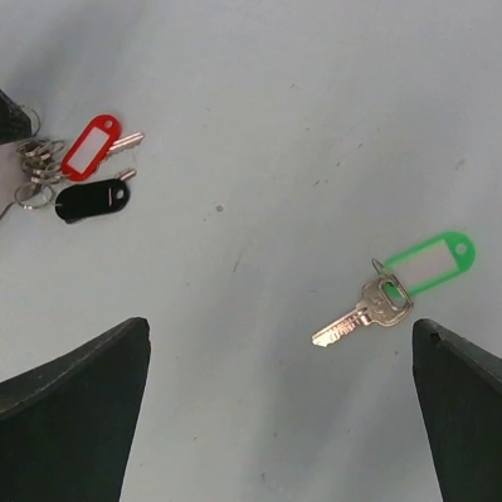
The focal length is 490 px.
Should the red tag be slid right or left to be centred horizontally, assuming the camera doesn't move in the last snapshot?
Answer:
Right.
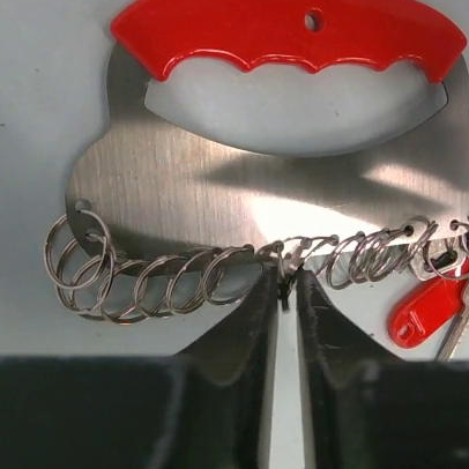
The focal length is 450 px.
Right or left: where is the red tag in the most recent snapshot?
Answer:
Right.
